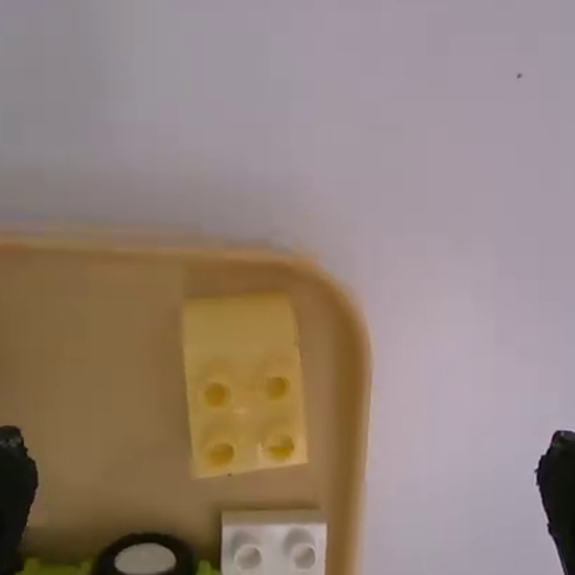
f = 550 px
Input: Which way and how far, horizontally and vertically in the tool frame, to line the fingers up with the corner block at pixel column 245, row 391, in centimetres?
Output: You'd move 1.1 centimetres to the left and 2.7 centimetres down.
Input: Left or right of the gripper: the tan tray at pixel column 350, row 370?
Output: My answer: right.
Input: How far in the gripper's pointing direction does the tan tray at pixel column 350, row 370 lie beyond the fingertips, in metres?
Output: 0.070 metres ahead.
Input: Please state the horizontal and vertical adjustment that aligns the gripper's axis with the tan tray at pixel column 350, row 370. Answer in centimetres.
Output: To center the tan tray at pixel column 350, row 370 on the tool axis, the gripper moves 2.1 centimetres to the right and 3.4 centimetres down.
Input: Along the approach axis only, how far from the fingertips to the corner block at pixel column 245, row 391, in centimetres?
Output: About 5.1 centimetres, forward only.
